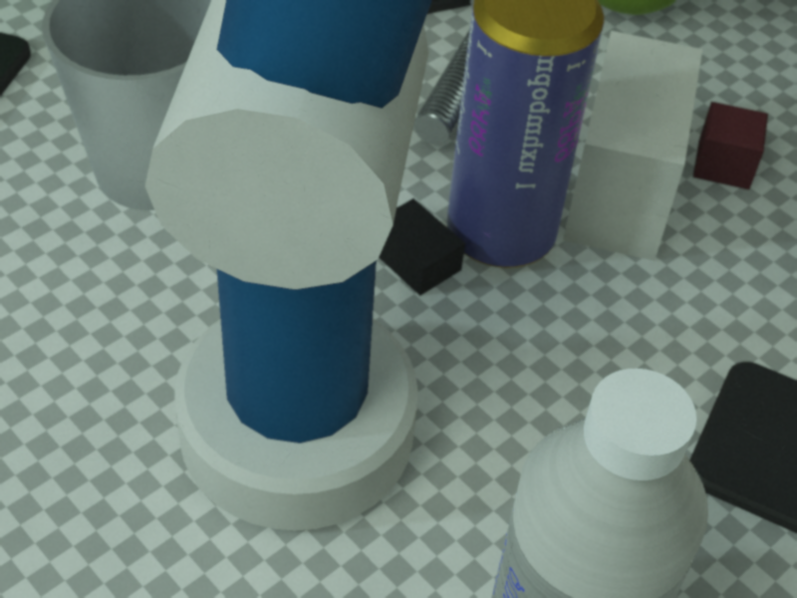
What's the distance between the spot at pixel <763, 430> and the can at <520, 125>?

about 16.4 cm

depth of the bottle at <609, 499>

about 37.6 cm

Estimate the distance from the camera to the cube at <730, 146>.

about 63.0 cm

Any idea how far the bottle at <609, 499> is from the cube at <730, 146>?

about 30.3 cm

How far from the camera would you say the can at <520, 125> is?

about 53.3 cm

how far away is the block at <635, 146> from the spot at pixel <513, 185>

about 5.9 cm

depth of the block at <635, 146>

about 57.2 cm

